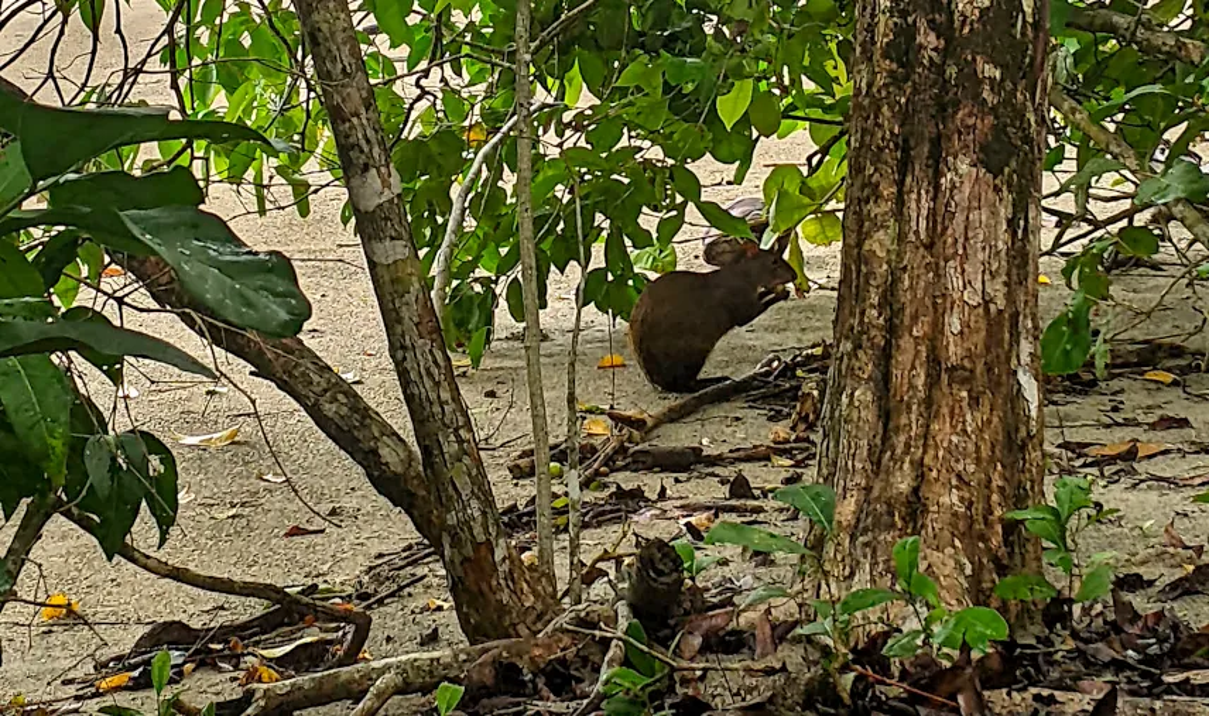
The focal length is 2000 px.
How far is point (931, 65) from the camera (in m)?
2.880
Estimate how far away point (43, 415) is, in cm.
222.3
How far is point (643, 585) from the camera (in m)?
2.959
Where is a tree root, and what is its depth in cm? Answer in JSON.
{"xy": [243, 591], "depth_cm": 332.1}
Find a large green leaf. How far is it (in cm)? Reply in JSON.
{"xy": [129, 189], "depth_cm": 199.7}
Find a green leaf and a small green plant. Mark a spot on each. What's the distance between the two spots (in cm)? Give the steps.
Green leaf: pixel (223, 270), depth ≈ 205.4 cm
Small green plant: pixel (866, 600), depth ≈ 268.5 cm
Difference across the image ≈ 85.2 cm
Depth difference = 268.5 − 205.4 = 63.1 cm
Total distance = √(difference across the image² + depth difference²) = √(85.2² + 63.1²) = 106.0 cm
